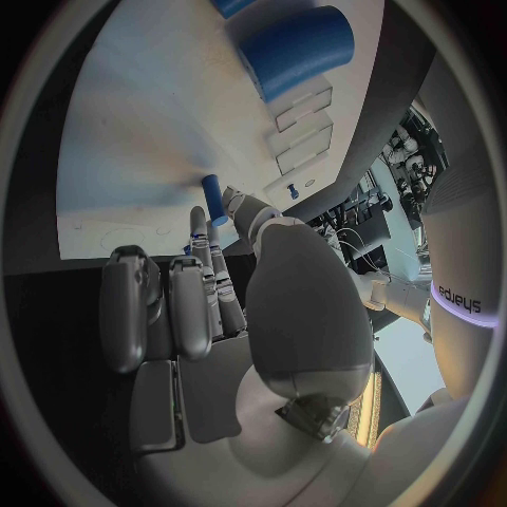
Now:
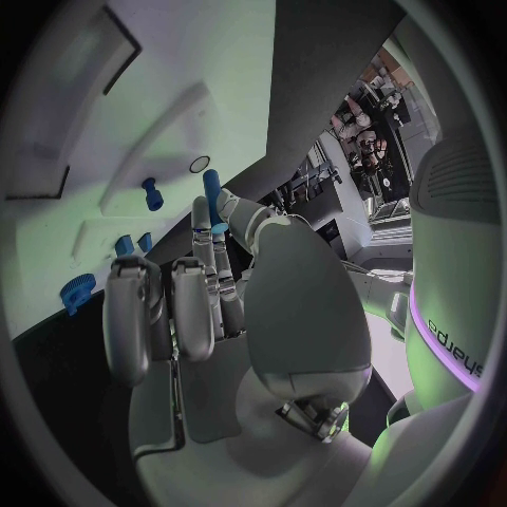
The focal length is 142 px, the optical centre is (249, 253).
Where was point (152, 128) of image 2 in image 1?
[304, 163]
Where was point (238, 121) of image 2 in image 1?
[329, 164]
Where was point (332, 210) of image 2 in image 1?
[380, 236]
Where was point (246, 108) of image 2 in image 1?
[334, 159]
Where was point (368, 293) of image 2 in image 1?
[405, 299]
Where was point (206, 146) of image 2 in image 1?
[315, 174]
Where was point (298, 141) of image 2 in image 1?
[354, 172]
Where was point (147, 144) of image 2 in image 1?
[300, 168]
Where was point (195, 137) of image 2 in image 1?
[314, 170]
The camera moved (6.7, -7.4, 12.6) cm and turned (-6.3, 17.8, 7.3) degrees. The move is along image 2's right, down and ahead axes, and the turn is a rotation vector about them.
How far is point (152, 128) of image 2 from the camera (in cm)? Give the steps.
Match in image 1: (304, 163)
Lens distortion: too large to triangulate
Depth ≈ 6.2 cm
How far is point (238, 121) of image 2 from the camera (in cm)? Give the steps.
Match in image 1: (329, 164)
Lens distortion: too large to triangulate
Depth ≈ 10.9 cm
